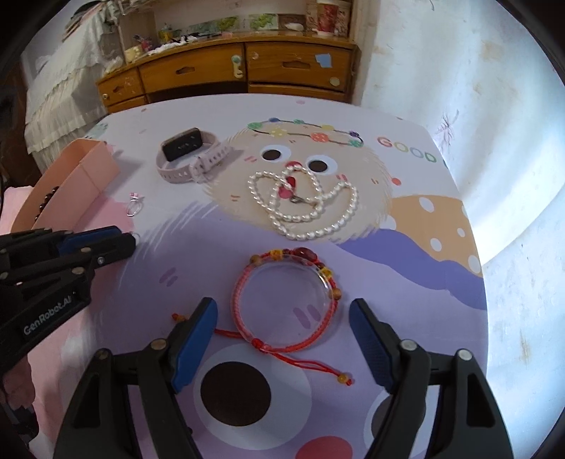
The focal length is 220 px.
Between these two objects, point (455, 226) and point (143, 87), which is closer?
point (455, 226)

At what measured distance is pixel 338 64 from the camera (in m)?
0.473

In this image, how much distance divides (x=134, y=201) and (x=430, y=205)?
278mm

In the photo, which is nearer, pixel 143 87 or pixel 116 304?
pixel 116 304

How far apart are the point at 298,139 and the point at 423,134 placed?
0.660 feet

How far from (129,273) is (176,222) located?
0.179 ft

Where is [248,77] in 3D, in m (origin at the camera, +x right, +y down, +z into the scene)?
(-0.118, -0.561, 0.566)

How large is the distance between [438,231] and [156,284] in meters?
0.223

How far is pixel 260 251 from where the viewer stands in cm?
14.1

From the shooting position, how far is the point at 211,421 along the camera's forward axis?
0.086 metres

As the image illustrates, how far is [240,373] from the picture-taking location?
0.102 m

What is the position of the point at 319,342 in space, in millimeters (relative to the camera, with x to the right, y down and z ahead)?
(20, 56, 112)

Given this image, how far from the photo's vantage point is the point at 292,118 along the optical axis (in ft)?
0.757

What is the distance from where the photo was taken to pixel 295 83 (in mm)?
565

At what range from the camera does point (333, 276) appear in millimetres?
132

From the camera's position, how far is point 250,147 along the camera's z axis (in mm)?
199

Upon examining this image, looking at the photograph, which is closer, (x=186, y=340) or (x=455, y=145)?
(x=186, y=340)
